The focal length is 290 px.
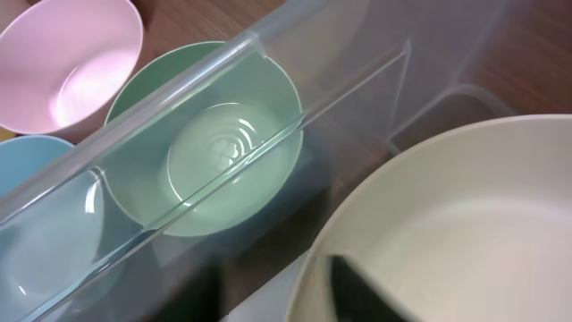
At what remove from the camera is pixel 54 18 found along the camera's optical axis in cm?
22.3

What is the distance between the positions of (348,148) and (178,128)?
0.12m

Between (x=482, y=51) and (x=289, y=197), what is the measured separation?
17.7 cm

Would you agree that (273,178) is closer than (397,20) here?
Yes

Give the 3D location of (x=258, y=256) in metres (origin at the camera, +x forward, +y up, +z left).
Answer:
(0.180, -0.060, 0.015)

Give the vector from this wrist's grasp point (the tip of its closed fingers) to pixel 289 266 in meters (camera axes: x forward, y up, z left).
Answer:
(0.079, -0.029, -0.004)

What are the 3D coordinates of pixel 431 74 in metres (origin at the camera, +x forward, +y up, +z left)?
(0.209, 0.062, -0.107)

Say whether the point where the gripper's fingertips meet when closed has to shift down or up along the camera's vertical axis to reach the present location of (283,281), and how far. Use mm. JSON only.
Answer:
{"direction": "down", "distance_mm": 37}

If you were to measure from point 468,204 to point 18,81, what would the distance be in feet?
1.01

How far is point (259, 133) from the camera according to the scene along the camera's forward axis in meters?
0.21

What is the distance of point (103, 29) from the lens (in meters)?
0.24

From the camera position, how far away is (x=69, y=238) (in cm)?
19.7

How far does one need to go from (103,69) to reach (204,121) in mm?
111

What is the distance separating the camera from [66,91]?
24.5cm

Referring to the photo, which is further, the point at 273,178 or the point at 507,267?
the point at 273,178

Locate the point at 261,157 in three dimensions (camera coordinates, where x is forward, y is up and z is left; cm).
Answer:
(20.1, 0.1, 1.5)

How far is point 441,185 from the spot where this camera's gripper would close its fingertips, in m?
0.07

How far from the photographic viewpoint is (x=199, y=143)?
0.693 ft

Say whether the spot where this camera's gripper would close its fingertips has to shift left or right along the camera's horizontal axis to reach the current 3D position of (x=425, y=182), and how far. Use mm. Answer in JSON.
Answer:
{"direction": "right", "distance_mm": 54}

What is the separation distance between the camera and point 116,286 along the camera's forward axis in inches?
7.27

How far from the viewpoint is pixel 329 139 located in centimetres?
20.2

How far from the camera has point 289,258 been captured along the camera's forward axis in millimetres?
177

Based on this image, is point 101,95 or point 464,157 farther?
point 101,95

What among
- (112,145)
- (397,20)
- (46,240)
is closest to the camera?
(112,145)

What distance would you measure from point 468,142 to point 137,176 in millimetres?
187

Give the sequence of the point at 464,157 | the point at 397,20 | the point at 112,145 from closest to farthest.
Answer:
the point at 464,157
the point at 112,145
the point at 397,20
